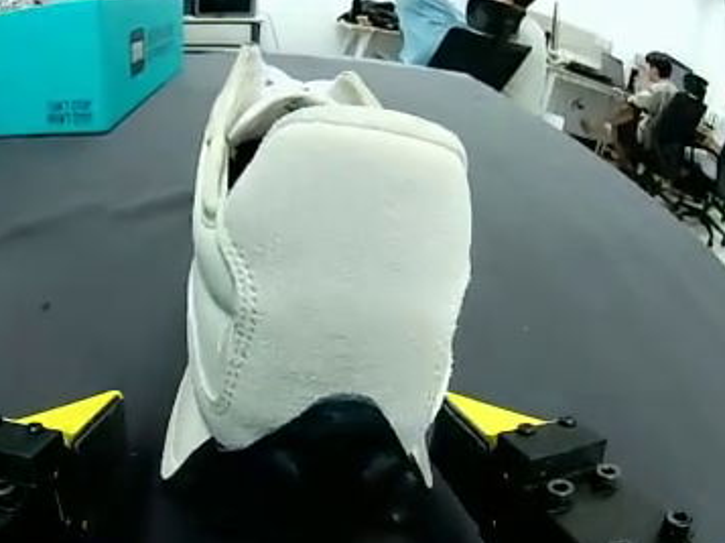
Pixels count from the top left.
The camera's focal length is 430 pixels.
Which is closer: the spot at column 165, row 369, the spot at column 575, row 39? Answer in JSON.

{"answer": "spot at column 165, row 369"}

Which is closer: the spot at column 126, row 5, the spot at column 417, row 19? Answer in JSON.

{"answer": "spot at column 126, row 5"}

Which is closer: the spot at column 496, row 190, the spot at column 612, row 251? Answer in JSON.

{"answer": "spot at column 612, row 251"}

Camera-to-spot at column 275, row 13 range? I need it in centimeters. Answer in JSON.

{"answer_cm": 258.2}

